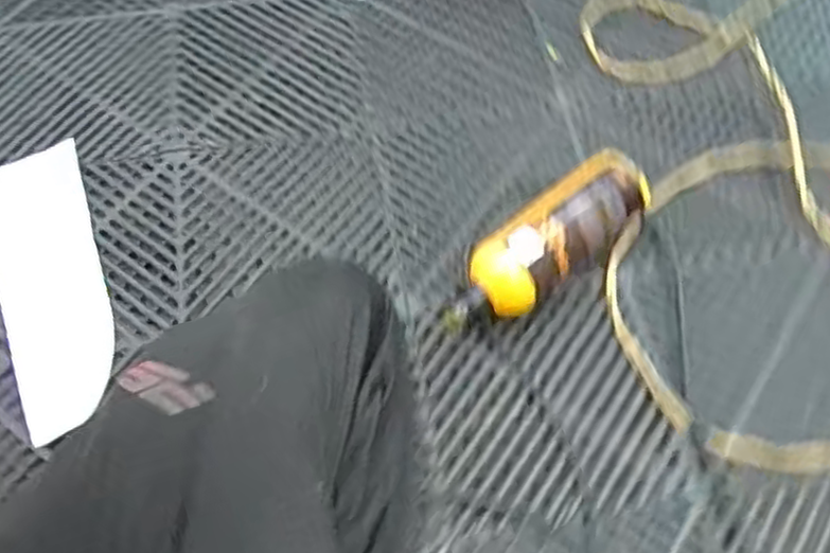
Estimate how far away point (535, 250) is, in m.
0.658
